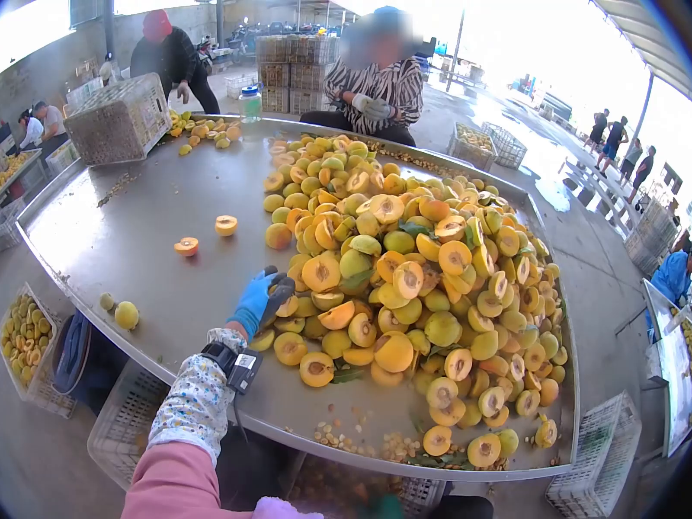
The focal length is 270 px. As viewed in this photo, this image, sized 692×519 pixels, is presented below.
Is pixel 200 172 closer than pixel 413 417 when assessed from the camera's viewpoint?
No

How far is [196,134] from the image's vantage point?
1022 mm

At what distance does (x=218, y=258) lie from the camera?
2.165ft

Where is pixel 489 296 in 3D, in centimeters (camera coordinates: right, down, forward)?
(28.6, 7.3, 47.2)

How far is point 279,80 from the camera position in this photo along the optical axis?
6.657ft

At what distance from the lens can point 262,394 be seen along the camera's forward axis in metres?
0.437

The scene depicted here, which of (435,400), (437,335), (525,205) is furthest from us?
(525,205)

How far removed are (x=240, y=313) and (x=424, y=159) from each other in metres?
0.960

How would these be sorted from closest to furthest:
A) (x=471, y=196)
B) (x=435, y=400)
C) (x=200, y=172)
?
(x=435, y=400) → (x=471, y=196) → (x=200, y=172)

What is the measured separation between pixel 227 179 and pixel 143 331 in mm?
588

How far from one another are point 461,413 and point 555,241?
188.5 cm

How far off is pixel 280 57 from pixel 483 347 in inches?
99.41

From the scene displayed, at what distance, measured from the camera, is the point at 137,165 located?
33.32 inches

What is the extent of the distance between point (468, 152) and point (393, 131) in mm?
865

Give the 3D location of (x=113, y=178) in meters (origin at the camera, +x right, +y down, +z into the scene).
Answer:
(-1.007, -0.363, 0.794)

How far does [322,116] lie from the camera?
1.152m

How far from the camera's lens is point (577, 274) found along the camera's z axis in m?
1.370

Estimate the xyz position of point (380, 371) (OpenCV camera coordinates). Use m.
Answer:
(0.064, 0.199, 0.444)

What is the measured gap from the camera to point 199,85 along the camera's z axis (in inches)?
64.72

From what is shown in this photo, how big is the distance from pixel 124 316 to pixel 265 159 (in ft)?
2.650

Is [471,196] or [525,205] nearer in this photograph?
[471,196]

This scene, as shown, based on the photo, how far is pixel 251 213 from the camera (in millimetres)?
738
